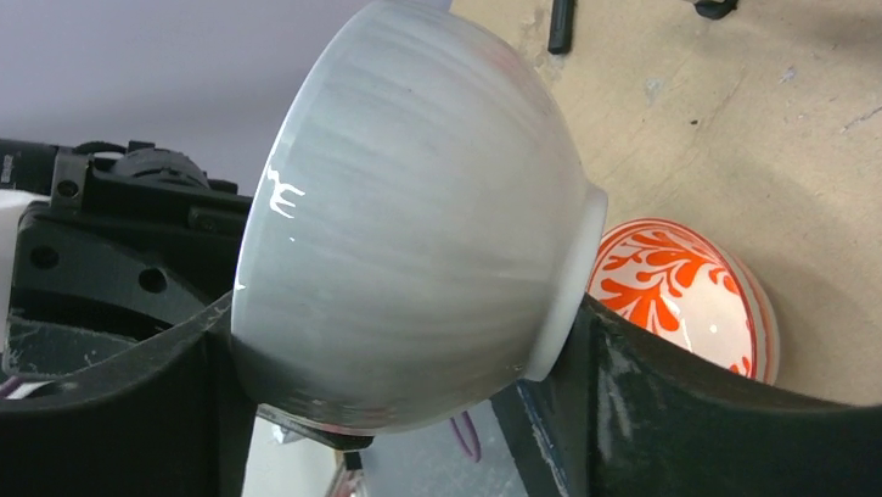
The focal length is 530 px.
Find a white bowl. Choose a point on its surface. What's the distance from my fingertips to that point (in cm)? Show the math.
Where the fingertips would meet: at (406, 286), depth ≈ 15.0 cm
White bowl: at (410, 224), depth ≈ 9.5 cm
Forward = object depth - fingertip depth = 9.5 - 15.0 = -5.5 cm
Right of the fingertips ≈ 0.1 cm
Down from the fingertips ≈ -1.7 cm
Straight-line distance = √(forward² + right² + down²) = √((-5.5)² + 0.1² + (-1.7)²) = 5.8 cm
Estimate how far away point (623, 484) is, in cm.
9.0
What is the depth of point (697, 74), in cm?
30.5
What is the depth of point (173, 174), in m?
0.240
